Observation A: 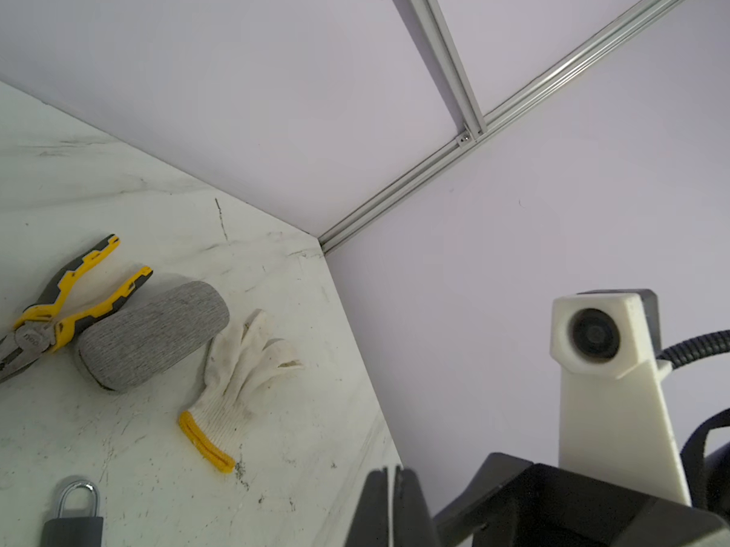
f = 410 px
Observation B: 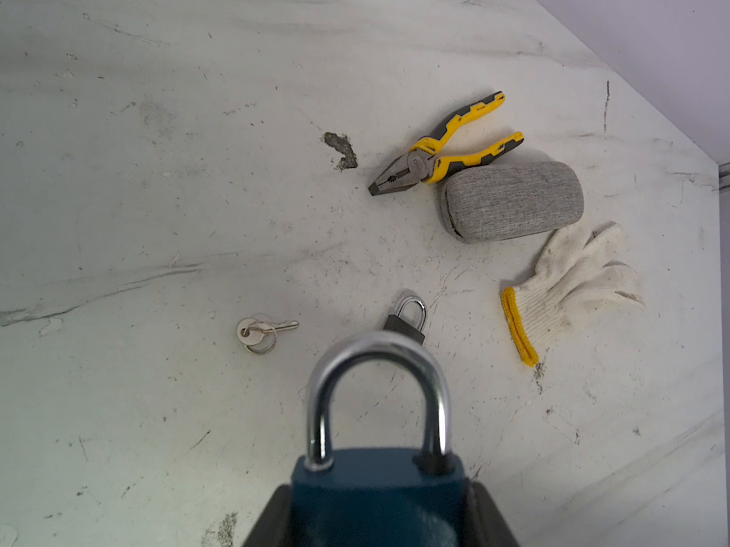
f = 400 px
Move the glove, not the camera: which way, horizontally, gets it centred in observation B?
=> Left
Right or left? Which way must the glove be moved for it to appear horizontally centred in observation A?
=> Right
